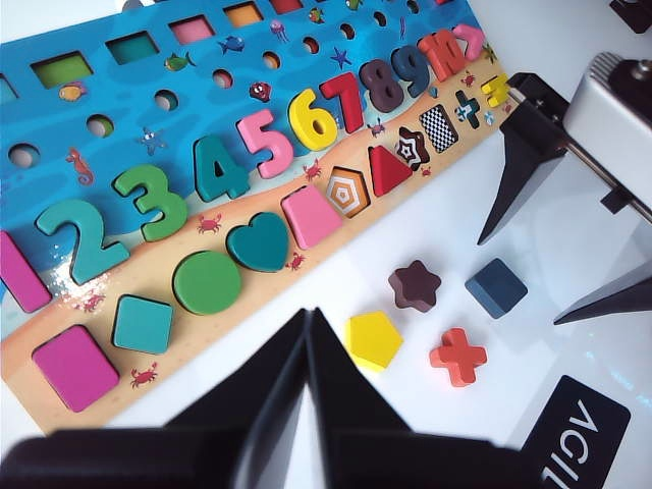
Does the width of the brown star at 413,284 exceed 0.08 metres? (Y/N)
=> N
